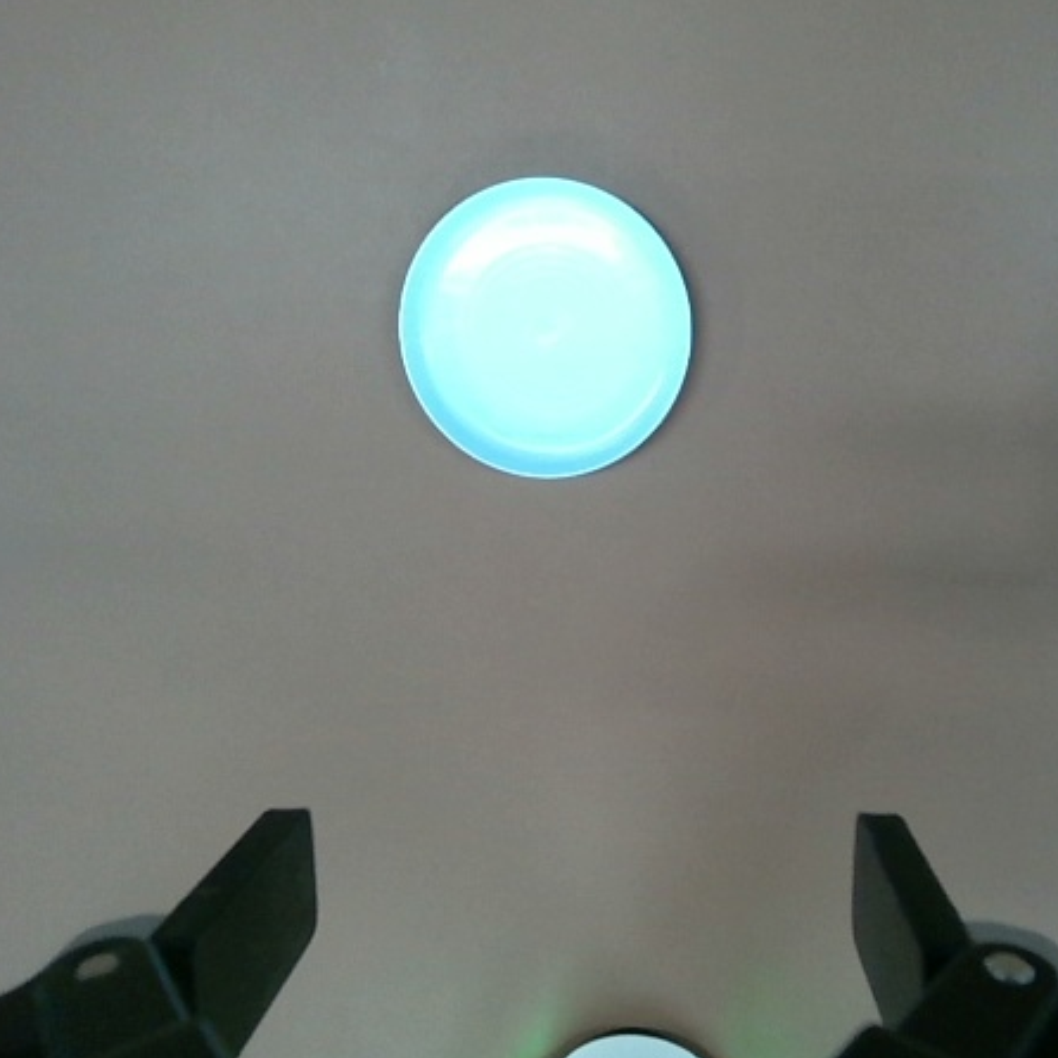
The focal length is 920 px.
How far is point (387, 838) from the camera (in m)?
0.687
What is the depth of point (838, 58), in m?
0.541
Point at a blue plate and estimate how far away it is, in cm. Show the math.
Position in the image: (546, 307)
Edges: (440, 221), (651, 433)
Apparent size = √((651 − 440)² + (433 − 221)²) = 299 px
Actual size ≈ 18.5 cm
Depth = focal length × actual size ÷ apparent size = 920 × 18.5 ÷ 299 = 56.9 cm
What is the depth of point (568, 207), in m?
0.563
